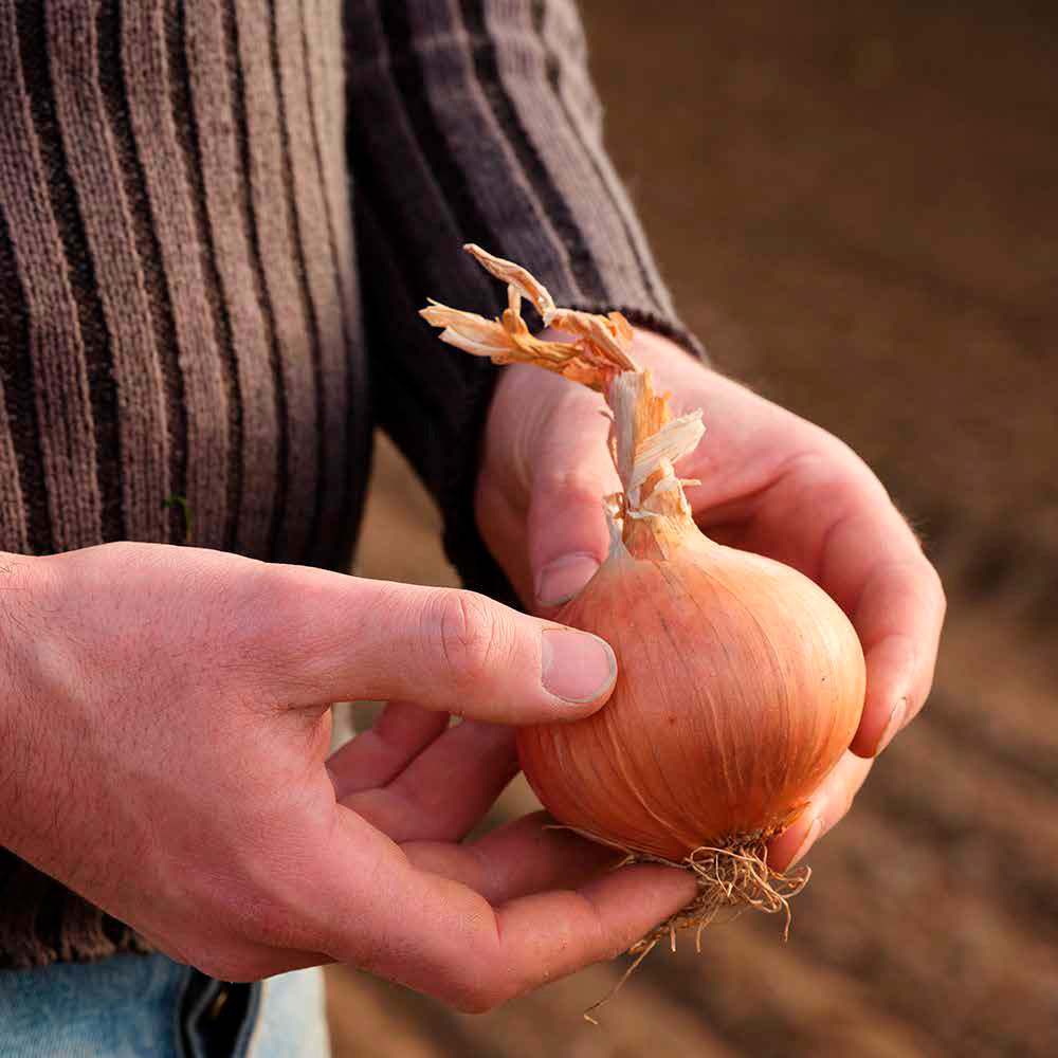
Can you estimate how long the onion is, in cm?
Best guess, 12.7 centimeters.
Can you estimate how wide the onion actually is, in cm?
Around 6.3 centimeters, I'd say.
